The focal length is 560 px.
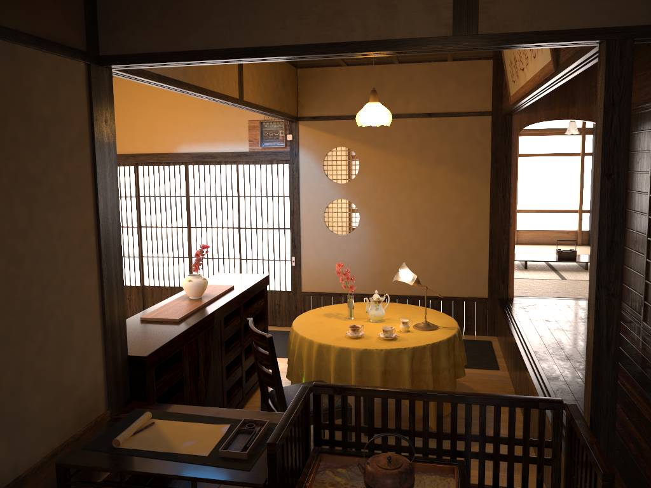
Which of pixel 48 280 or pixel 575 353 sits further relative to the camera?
pixel 575 353

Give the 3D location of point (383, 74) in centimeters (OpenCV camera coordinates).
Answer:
(64, -169, 624)

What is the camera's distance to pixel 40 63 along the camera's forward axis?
7.61 feet

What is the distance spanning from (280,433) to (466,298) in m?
4.53

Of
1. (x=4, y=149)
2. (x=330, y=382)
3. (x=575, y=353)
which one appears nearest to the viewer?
(x=4, y=149)

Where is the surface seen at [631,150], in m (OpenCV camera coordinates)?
(3.06, -0.77, 5.63)

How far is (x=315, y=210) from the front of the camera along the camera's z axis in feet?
21.6

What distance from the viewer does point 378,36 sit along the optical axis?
95.8 inches

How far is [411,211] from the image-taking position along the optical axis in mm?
6355

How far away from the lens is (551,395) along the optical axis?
3669 mm

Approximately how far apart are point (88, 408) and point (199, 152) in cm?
448

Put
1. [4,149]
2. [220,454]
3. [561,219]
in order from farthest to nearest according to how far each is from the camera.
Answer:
[561,219] → [220,454] → [4,149]

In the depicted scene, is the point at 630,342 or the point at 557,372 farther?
the point at 630,342

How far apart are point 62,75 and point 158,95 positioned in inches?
178

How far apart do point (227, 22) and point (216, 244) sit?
6628mm

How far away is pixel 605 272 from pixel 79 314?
2322 millimetres

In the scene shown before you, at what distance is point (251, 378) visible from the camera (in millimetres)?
4687

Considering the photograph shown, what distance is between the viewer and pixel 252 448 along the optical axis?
2.34 meters

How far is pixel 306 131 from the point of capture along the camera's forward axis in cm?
648

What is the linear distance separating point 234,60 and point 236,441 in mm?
1693

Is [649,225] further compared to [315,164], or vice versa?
[315,164]

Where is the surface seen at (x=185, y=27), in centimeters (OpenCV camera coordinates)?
(-64, -93, 260)

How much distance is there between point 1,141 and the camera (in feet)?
6.96
